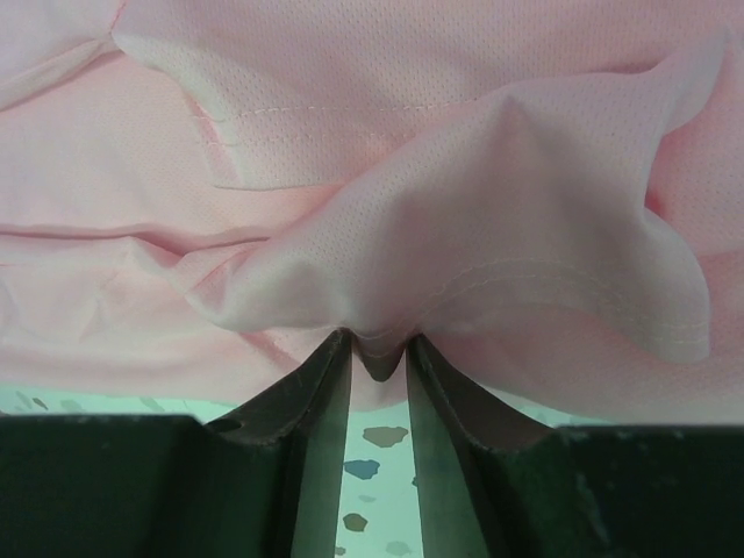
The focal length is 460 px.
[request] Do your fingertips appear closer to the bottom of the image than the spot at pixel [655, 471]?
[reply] No.
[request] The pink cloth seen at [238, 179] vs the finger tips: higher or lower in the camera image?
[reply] Higher.
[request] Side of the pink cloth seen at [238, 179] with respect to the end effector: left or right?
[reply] Left.
